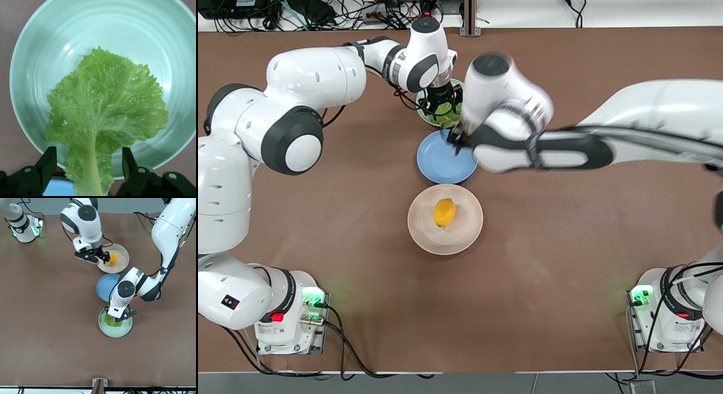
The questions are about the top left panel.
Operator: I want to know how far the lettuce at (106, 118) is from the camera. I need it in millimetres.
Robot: Close to 152mm.
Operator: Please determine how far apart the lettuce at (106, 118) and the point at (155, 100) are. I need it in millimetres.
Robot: Best guess: 51mm.
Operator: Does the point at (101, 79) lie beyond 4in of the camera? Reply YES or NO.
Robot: YES
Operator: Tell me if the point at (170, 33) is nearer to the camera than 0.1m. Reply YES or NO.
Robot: NO
